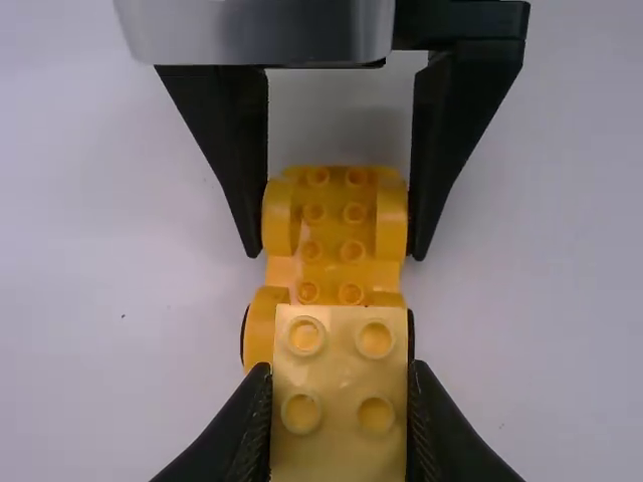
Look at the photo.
distance from camera to the surface at (614,213)?
Approx. 0.165 m.
Need to know the nearer one: the surface at (123,395) or the surface at (412,17).
The surface at (412,17).
Which is closer: the surface at (172,168), the surface at (569,396)?
The surface at (569,396).
